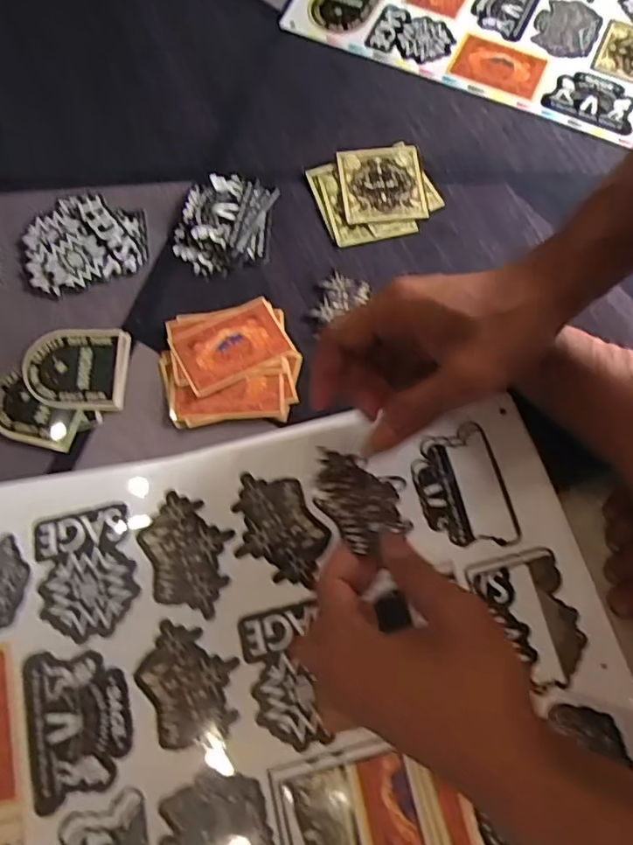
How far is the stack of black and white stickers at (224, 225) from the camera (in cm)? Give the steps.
Edges: (171, 232), (269, 232)
True size ≈ 7.8 cm
Size in pixels = 269 - 171 = 98 px
Focal length ≈ 580 px
Distance = focal length · true size / size in pixels = 580 · 7.8 / 98 = 46.2 cm
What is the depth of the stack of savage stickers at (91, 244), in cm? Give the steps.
Edges: (19, 244), (148, 244)
True size ≈ 10.3 cm
Size in pixels = 148 - 19 = 129 px
Distance = focal length · true size / size in pixels = 580 · 10.3 / 129 = 46.3 cm
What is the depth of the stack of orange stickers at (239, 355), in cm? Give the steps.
Edges: (158, 362), (302, 362)
True size ≈ 10.5 cm
Size in pixels = 302 - 158 = 144 px
Distance = focal length · true size / size in pixels = 580 · 10.5 / 144 = 42.3 cm
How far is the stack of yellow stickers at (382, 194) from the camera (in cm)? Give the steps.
Edges: (322, 220), (428, 177)
True size ≈ 9.4 cm
Size in pixels = √((428 - 322)² + (220 - 177)²) = 114 px
Distance = focal length · true size / size in pixels = 580 · 9.4 / 114 = 47.8 cm
